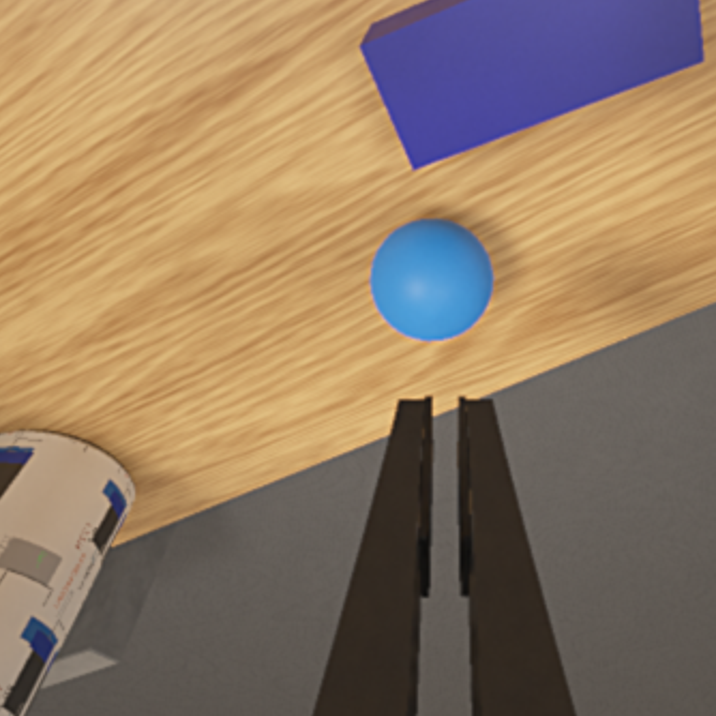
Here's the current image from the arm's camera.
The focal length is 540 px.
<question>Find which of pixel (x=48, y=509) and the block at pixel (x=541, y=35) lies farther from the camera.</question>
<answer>pixel (x=48, y=509)</answer>
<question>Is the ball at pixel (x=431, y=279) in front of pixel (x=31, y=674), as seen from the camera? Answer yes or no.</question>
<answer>yes</answer>
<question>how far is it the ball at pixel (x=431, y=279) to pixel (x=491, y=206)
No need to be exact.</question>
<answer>0.05 metres</answer>
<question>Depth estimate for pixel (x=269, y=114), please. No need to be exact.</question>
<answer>0.17 metres</answer>
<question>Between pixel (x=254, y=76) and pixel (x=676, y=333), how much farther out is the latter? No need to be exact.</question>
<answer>1.15 metres</answer>
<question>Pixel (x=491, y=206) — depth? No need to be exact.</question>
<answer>0.18 metres</answer>
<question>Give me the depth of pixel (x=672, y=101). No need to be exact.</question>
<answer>0.15 metres</answer>
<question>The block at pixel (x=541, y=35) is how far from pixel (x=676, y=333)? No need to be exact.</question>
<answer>1.45 metres</answer>
